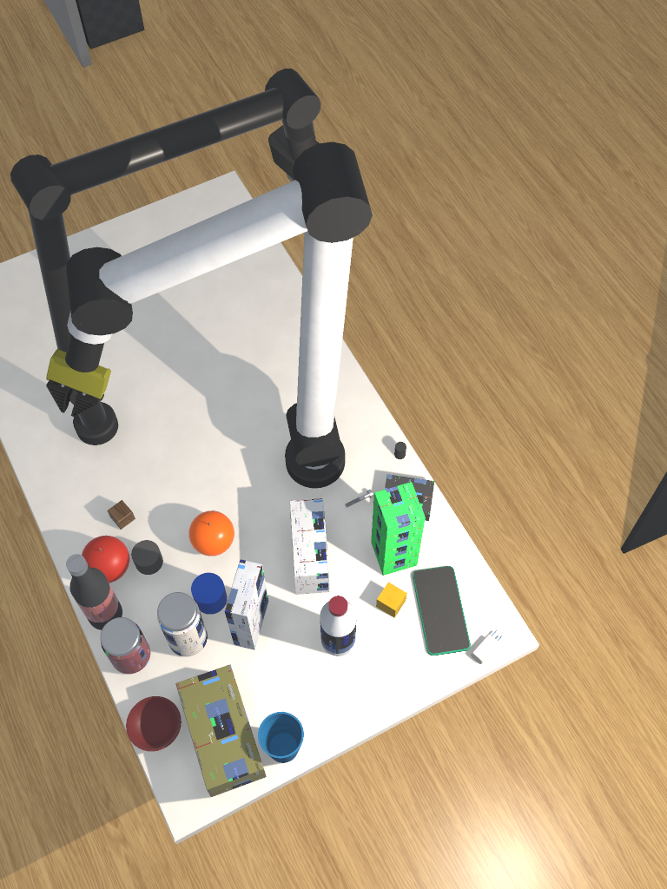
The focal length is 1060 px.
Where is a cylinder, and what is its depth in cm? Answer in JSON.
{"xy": [209, 593], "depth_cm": 179.1}
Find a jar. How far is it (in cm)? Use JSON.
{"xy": [181, 624], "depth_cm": 167.1}
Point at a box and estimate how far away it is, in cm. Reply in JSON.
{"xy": [247, 604], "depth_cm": 165.5}
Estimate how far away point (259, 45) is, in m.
3.366
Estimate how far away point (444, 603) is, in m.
1.827
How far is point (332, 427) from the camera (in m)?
1.831
